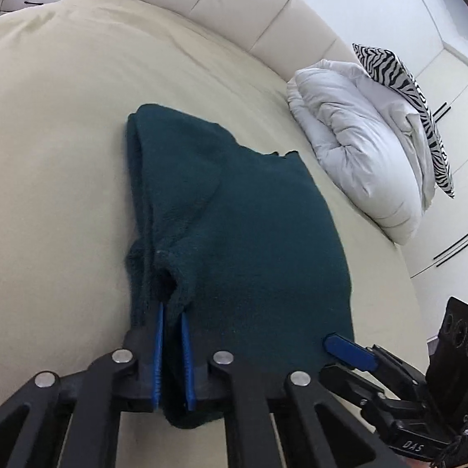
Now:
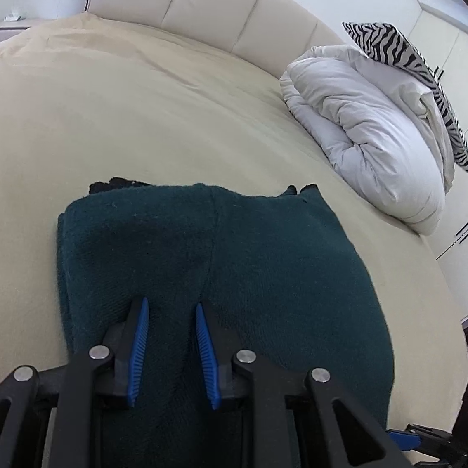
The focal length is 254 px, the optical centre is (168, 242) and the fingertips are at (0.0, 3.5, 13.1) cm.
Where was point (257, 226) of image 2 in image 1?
[247, 170]
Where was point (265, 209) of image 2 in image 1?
[255, 159]
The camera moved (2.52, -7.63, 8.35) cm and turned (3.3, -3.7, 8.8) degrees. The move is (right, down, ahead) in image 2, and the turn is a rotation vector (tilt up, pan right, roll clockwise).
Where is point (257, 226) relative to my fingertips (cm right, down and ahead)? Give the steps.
Same point in image 1: (247, 170)
Lens distortion: too large to triangulate
Depth by eye ≈ 18.1 cm
Right of the camera ≈ 6.7 cm
Down from the camera ≈ -1.2 cm
From the fingertips = (right, down, depth) − fingertips = (6.7, -1.2, 18.1) − (0.0, 3.5, 13.1) = (6.7, -4.7, 5.0) cm
If I closed now, would that point be between the fingertips? no
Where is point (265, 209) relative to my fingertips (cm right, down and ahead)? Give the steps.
Same point in image 1: (255, 159)
Lens distortion: too large to triangulate
Depth by eye ≈ 20.1 cm
Right of the camera ≈ 8.2 cm
Down from the camera ≈ -2.8 cm
From the fingertips = (right, down, depth) − fingertips = (8.2, -2.8, 20.1) − (0.0, 3.5, 13.1) = (8.2, -6.3, 7.0) cm
If I closed now, would that point be between the fingertips? no
